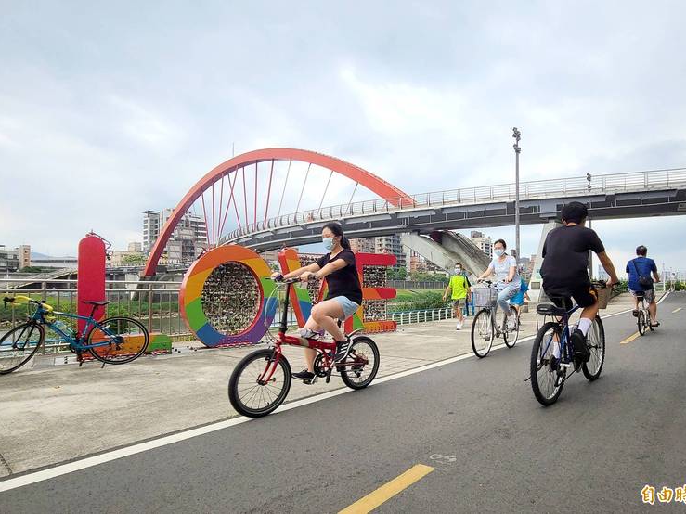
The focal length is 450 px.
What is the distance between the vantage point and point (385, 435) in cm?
352

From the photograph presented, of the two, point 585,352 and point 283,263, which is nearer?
point 585,352

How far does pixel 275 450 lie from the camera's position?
128 inches

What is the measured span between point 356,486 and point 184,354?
603cm

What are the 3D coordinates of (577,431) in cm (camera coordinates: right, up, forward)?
(183, -137, 351)

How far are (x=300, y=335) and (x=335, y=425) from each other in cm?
107

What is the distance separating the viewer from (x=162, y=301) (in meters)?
9.48

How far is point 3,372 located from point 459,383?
19.4 ft

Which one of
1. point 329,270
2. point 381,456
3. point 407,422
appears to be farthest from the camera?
point 329,270

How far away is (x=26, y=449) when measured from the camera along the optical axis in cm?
337

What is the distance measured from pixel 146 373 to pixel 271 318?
252 cm

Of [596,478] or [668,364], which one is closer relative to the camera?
[596,478]

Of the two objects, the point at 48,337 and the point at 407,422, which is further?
the point at 48,337

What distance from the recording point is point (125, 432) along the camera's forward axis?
146 inches

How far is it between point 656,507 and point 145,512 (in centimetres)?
270

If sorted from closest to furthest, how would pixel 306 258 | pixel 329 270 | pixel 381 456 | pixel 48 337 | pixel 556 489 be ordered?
pixel 556 489 → pixel 381 456 → pixel 329 270 → pixel 48 337 → pixel 306 258

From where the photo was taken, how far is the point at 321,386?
5.26m

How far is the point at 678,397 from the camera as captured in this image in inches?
175

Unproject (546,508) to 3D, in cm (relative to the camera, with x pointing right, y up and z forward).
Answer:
(106, -131, 234)

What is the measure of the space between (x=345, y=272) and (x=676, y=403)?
135 inches

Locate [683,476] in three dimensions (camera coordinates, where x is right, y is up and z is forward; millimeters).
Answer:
(2058, -1326, 2700)

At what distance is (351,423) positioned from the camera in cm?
384

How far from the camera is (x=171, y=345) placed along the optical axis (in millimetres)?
8091
